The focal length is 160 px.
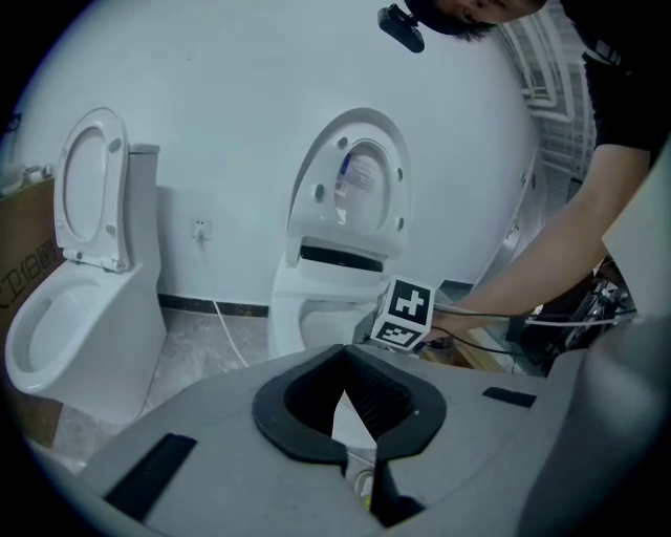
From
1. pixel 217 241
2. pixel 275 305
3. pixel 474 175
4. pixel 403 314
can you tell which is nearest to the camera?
pixel 403 314

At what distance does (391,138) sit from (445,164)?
16.67 inches

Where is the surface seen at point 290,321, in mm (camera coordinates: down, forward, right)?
(129, 358, -112)

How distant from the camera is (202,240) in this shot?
0.508m

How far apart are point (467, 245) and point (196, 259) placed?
177.9 cm

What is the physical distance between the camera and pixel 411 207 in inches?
21.03

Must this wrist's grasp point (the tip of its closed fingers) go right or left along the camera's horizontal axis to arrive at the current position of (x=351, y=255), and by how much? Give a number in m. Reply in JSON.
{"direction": "right", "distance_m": 0.037}

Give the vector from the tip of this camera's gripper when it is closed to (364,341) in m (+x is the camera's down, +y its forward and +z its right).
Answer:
(0.100, 0.198, 0.047)

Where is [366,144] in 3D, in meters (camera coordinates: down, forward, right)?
(-0.408, 0.440, 0.094)

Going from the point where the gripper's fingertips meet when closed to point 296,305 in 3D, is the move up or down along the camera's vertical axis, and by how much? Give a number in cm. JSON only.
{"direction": "down", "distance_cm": 4.9}

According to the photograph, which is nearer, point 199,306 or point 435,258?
point 199,306

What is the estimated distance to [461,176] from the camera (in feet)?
2.413

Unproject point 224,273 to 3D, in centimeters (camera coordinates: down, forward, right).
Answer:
(2.4, 60.7, -49.5)

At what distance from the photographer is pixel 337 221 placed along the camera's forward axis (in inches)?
16.82

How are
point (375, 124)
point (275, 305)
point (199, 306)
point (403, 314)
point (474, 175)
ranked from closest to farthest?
point (403, 314), point (275, 305), point (375, 124), point (199, 306), point (474, 175)

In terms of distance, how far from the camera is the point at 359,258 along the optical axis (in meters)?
0.523

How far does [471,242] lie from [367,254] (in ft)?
3.931

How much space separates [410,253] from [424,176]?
1.441ft

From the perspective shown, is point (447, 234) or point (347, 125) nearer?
point (347, 125)

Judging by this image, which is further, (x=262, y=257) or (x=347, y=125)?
(x=262, y=257)

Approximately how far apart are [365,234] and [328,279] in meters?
0.177

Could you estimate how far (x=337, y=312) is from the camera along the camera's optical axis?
0.589 metres

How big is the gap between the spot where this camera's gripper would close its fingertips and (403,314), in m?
0.108

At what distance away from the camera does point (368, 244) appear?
49.6 centimetres

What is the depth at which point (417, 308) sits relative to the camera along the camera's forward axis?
190mm

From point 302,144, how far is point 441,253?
109.1cm

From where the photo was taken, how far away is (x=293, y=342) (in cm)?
31.0
